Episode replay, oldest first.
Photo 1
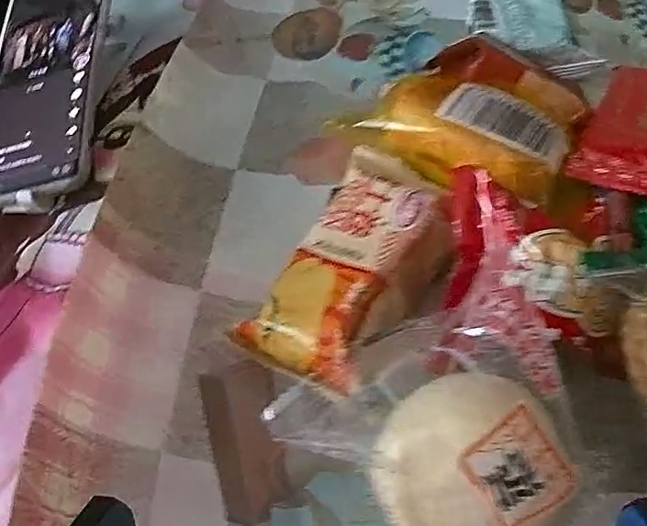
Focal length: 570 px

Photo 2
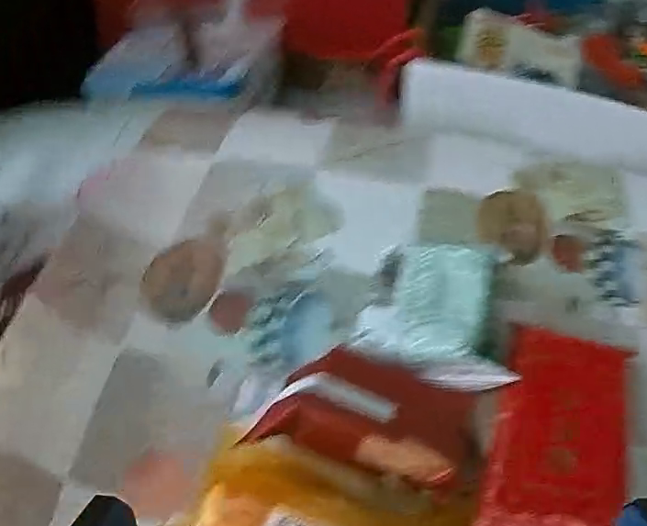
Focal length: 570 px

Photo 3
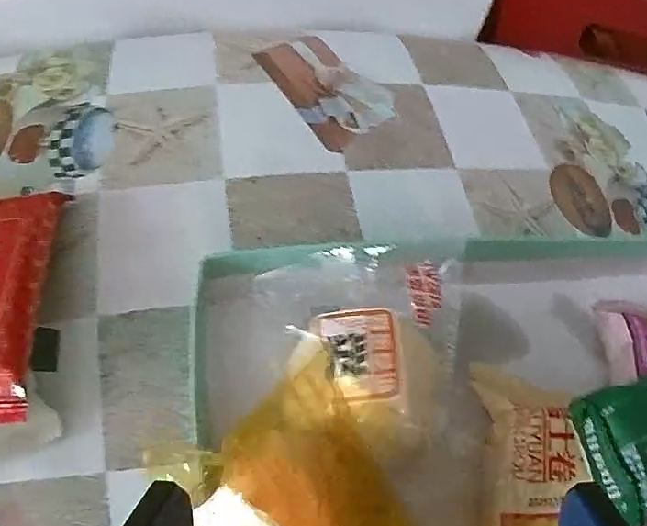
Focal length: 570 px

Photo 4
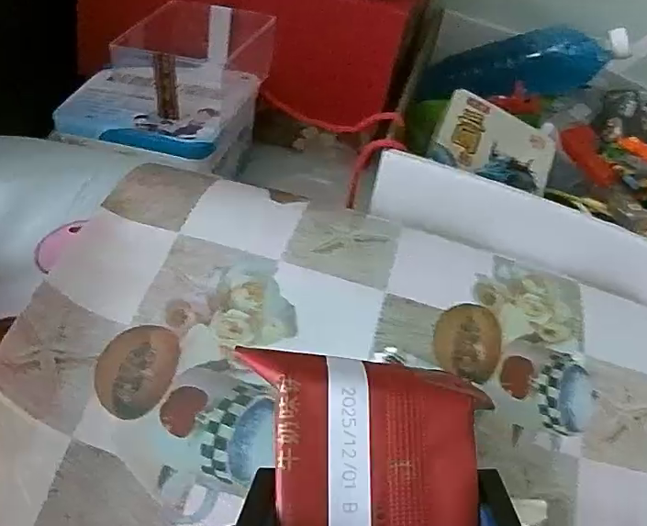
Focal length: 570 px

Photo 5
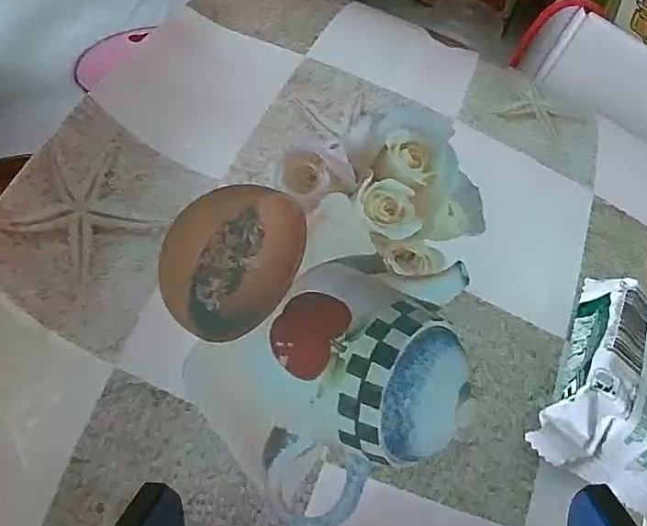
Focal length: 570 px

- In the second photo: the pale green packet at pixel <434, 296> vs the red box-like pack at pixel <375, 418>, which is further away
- The pale green packet, by depth.
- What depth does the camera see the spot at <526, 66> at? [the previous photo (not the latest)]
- The depth is 512 mm.
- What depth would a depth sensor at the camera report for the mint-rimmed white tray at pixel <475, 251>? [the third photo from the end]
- Approximately 240 mm.
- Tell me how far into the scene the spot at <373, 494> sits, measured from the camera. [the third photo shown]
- 150 mm from the camera.
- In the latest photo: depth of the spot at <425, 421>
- Its depth is about 153 mm.
